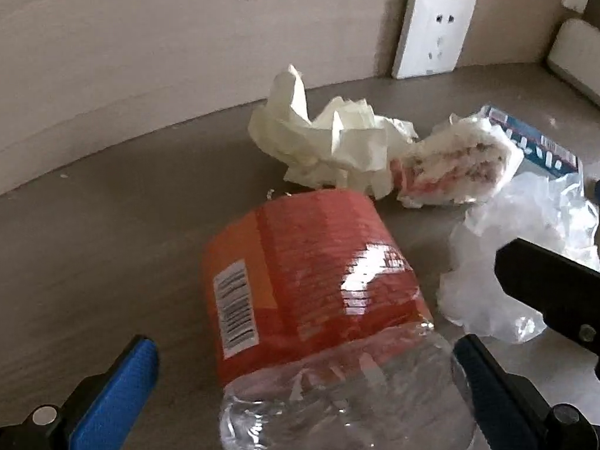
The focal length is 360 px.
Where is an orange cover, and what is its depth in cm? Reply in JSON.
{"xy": [308, 274], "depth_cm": 10.9}
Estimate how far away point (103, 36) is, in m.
0.154
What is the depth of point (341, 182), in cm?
16.8
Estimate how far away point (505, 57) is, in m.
0.344
